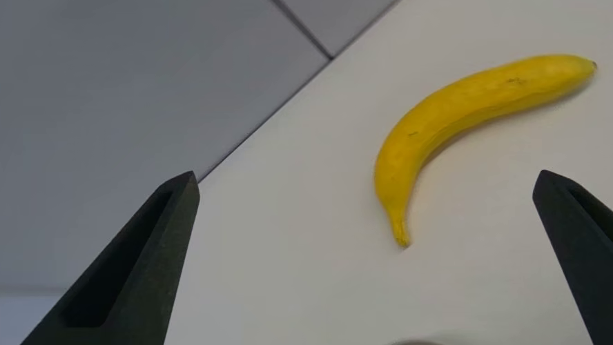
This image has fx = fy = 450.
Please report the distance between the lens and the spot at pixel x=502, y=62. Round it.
Around 0.37 m.

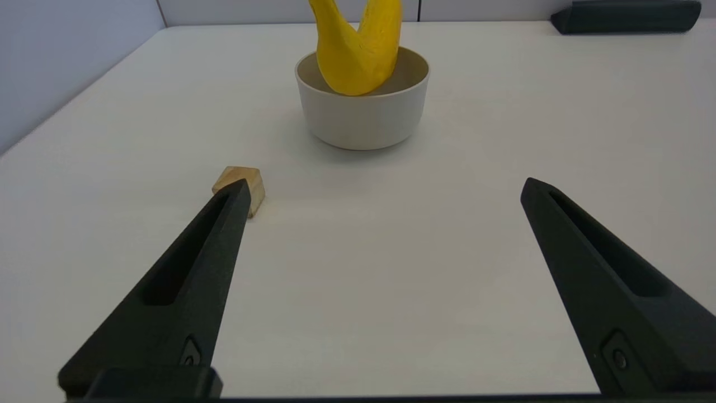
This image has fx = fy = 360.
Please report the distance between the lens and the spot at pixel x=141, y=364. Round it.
Around 0.06 m.

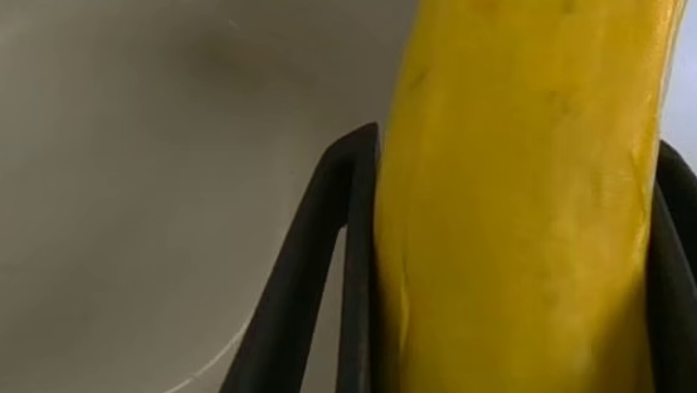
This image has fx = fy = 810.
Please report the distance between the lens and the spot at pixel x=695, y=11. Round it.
Around 0.38 m.

